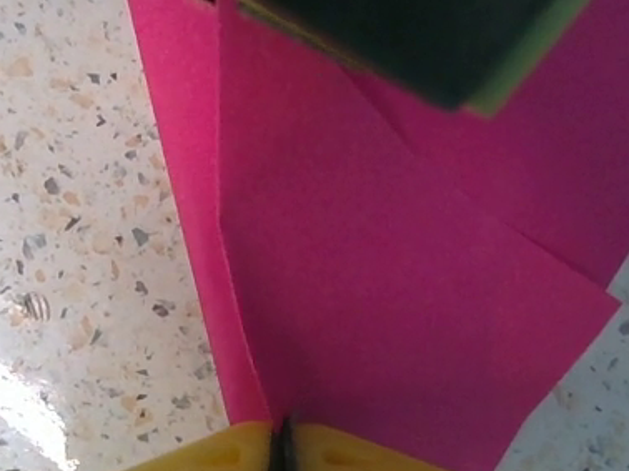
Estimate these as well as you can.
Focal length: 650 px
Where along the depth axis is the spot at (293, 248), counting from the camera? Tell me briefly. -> Looks like 10.6 cm.
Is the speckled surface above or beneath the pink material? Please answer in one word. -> Beneath
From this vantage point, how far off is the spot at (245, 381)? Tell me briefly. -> About 10.7 cm from the camera.
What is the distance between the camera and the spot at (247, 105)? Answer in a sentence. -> The spot at (247, 105) sits about 10.5 cm away.
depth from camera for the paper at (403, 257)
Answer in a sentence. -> It's 10.9 cm away.
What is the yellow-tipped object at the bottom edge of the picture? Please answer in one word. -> Gripper
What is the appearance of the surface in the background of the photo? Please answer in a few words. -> Pale with multicoloured speckles
